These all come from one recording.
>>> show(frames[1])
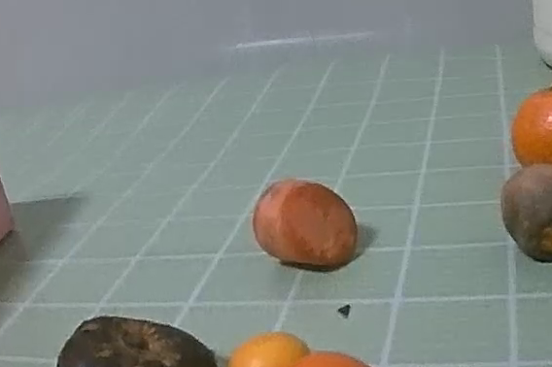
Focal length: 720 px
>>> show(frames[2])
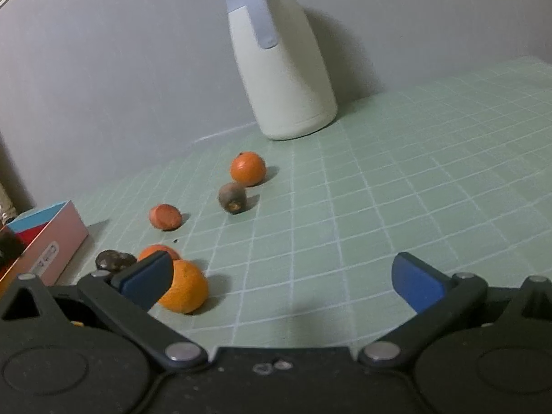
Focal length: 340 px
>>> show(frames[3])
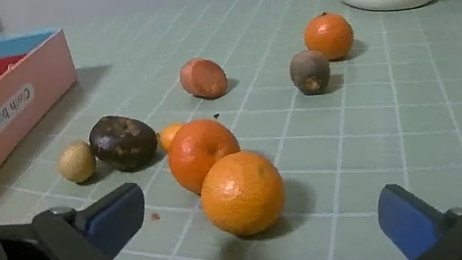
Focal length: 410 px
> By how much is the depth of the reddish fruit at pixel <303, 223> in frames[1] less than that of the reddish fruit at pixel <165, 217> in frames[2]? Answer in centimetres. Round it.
11 cm
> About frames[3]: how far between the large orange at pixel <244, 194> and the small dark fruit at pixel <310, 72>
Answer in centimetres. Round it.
14 cm
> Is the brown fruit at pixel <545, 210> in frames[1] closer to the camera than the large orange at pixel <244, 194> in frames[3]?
no
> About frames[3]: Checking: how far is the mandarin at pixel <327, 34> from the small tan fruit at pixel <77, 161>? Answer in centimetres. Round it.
21 cm
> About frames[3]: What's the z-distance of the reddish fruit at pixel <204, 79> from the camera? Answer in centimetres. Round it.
31 cm
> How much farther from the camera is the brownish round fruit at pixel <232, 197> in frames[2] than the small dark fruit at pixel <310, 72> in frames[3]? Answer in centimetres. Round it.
5 cm
